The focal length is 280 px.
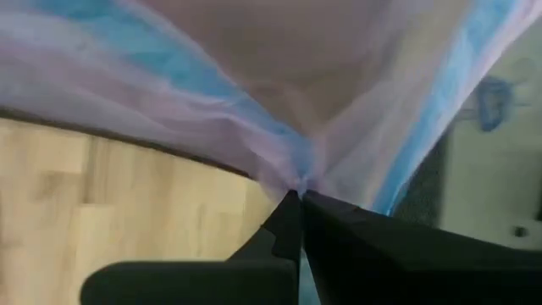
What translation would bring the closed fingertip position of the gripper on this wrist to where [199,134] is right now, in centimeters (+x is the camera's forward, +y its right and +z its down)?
(20.1, -9.3, -4.1)

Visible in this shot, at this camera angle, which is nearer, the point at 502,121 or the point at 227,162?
the point at 227,162

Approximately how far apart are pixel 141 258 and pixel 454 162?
1651mm

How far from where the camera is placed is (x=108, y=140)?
291 mm

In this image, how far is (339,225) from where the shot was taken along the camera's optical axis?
69 mm

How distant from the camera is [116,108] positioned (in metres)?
0.294

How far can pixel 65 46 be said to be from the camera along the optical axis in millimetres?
268

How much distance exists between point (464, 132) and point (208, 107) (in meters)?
1.651

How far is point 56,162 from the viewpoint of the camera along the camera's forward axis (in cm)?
27.7

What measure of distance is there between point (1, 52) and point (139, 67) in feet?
0.387

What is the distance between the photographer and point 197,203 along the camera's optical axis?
0.325 m

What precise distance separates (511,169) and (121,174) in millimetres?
2112

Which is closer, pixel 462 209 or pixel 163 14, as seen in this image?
pixel 163 14

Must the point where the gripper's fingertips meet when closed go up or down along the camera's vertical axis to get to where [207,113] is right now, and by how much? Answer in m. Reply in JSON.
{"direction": "up", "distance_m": 0.064}

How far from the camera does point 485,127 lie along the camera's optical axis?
1.548 meters

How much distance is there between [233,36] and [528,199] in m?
2.223

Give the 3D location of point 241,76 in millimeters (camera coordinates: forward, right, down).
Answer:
(318, -35, -90)

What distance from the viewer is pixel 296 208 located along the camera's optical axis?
8.8 cm

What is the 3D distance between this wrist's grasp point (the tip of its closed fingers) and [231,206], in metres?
0.242

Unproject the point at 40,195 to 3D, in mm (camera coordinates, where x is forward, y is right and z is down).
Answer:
(275, -235, 41)

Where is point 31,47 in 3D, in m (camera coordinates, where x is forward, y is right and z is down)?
(0.261, -0.231, -0.103)

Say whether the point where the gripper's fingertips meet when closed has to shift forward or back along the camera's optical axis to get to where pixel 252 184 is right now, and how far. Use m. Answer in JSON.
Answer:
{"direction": "forward", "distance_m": 0.237}

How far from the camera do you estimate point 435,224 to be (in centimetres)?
71.4

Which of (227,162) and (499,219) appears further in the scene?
(499,219)

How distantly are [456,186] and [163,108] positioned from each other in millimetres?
1681
